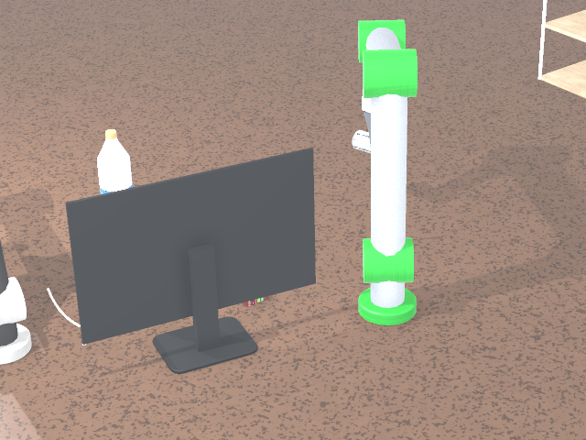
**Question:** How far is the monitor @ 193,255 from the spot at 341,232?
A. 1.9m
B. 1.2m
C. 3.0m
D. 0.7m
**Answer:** D.

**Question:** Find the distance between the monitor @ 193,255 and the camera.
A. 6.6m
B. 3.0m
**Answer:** B.

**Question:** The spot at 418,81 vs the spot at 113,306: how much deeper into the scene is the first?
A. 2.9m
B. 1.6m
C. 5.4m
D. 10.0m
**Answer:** B.

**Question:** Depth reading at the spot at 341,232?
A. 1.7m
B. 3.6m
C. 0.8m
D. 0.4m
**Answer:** B.

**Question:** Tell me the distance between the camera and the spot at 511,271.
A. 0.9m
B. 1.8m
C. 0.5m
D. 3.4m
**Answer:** D.

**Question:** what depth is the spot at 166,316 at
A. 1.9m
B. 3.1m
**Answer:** B.

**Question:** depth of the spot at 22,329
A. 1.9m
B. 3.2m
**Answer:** B.

